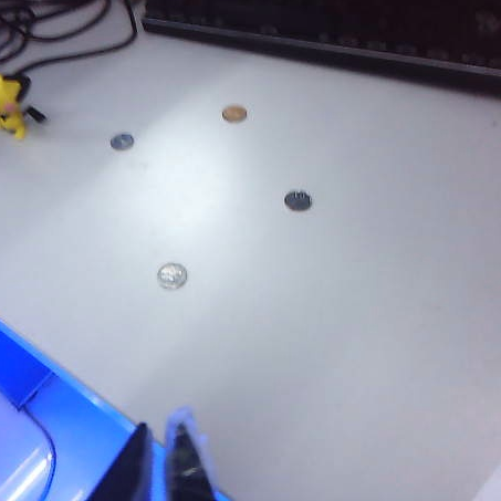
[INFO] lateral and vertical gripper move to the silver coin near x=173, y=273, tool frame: left 17 millimetres, then down 106 millimetres
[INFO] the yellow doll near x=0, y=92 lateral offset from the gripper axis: left 156 millimetres
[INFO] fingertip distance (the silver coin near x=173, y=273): 223 millimetres
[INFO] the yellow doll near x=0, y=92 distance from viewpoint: 387 millimetres
